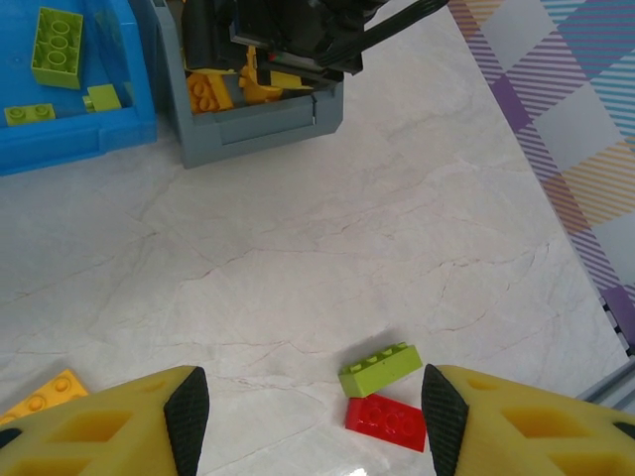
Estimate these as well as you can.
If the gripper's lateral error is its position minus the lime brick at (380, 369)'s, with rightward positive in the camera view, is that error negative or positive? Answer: Negative.
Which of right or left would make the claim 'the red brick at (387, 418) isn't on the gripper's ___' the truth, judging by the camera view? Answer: Left.
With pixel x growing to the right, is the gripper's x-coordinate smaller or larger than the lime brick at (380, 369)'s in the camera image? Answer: Smaller.
